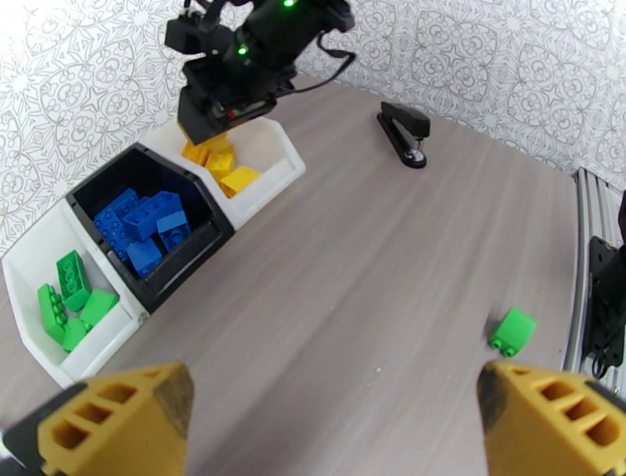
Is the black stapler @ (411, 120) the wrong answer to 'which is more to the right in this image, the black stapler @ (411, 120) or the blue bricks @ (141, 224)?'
no
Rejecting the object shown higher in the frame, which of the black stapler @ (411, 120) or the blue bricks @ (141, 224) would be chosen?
the blue bricks
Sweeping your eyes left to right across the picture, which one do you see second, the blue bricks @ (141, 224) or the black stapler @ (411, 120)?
the black stapler
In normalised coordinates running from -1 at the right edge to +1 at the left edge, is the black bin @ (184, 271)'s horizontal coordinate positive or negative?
positive
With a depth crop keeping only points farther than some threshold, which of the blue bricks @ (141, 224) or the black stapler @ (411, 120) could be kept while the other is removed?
the black stapler
